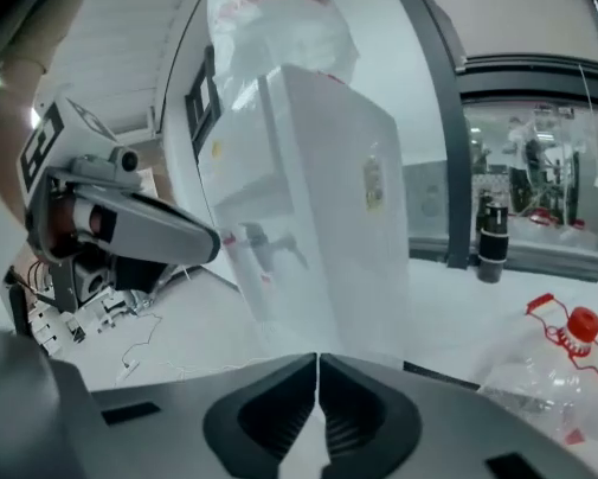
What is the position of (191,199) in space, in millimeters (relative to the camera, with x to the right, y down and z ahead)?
(-1377, -529, 2157)

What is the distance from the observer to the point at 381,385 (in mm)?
54

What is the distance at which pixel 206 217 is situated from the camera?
2.281 metres

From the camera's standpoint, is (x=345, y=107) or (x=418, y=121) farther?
(x=418, y=121)

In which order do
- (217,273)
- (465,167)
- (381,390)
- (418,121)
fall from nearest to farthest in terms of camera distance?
(381,390) → (465,167) → (418,121) → (217,273)

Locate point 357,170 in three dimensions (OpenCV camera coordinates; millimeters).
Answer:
(64, -80, 193)

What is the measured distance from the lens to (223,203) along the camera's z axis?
11.10 inches

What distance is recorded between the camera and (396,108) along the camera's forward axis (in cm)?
58.1

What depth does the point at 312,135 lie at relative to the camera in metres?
0.156

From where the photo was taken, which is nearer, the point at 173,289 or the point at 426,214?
the point at 426,214

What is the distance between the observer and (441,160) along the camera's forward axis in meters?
0.540

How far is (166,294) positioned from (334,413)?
2.743 metres

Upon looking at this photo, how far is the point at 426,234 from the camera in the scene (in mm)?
715

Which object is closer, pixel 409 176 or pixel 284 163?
pixel 284 163

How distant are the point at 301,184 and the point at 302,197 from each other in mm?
11

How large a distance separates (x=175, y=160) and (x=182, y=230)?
2650mm

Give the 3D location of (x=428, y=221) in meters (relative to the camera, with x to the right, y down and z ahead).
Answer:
(0.584, -0.101, 0.695)

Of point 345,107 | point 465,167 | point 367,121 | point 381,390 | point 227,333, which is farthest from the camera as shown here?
point 227,333

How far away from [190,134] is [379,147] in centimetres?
273.5

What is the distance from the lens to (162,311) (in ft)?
5.244

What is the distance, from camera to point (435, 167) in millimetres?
594

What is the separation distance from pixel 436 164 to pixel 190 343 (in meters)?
1.720

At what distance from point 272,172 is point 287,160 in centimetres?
2.2
